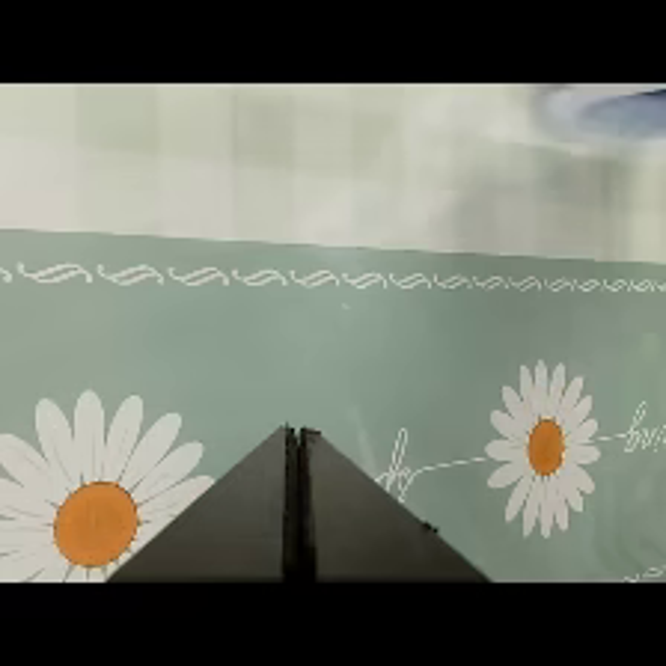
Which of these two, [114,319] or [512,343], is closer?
[114,319]

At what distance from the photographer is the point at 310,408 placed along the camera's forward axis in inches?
15.11

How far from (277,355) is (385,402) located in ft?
0.252

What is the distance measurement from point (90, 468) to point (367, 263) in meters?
0.188

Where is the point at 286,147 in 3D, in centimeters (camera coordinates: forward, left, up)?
(38.0, 1.2, 10.5)

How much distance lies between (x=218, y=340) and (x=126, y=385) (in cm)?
5.1

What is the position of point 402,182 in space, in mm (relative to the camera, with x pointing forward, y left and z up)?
(424, -55, 96)

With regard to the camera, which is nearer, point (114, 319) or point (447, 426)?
point (114, 319)

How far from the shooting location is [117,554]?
0.323 meters

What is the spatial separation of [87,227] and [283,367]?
0.396 feet

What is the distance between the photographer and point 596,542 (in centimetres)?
51.8

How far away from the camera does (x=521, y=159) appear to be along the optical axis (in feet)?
1.587

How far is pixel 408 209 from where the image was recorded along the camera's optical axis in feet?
1.398

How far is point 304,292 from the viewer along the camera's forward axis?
0.384 meters

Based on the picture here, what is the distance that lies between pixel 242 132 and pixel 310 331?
10.9 centimetres

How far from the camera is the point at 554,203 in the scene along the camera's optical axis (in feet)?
1.647

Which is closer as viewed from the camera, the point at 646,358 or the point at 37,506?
the point at 37,506

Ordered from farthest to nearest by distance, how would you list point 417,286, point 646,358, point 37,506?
point 646,358
point 417,286
point 37,506

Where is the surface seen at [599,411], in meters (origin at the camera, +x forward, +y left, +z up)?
(0.524, -0.212, -0.049)

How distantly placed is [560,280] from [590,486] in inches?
5.90

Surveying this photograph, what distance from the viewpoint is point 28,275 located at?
0.306 metres

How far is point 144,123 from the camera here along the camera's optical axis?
0.336 metres

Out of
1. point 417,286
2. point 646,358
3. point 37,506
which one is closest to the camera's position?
point 37,506
